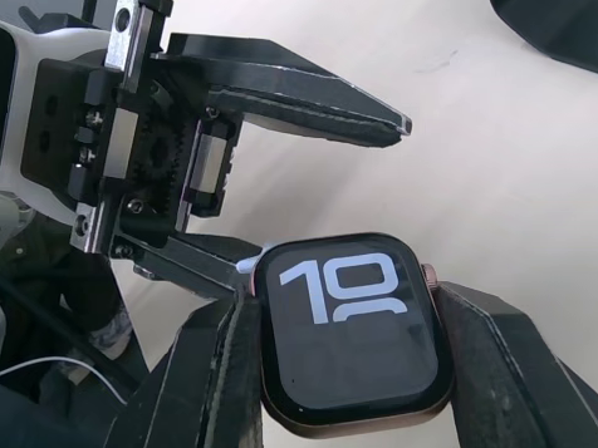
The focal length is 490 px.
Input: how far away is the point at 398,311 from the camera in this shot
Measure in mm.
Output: 92
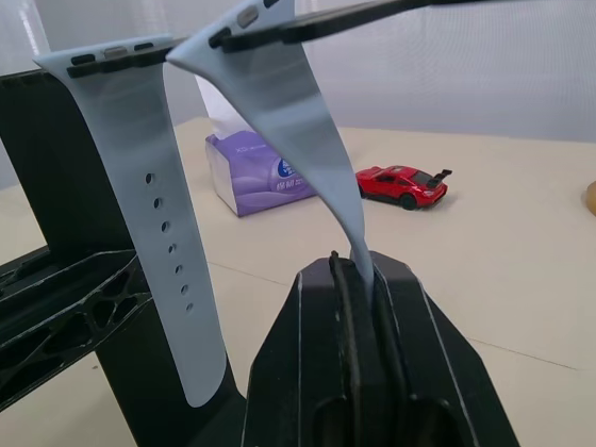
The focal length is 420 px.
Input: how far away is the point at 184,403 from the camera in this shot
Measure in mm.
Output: 163
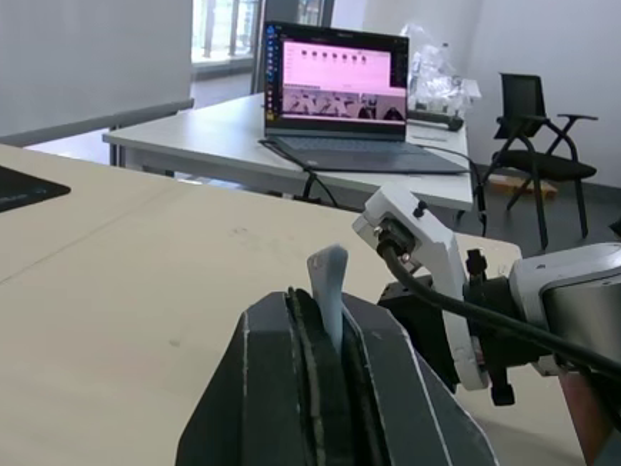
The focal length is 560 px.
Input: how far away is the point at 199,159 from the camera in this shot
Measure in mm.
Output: 1054
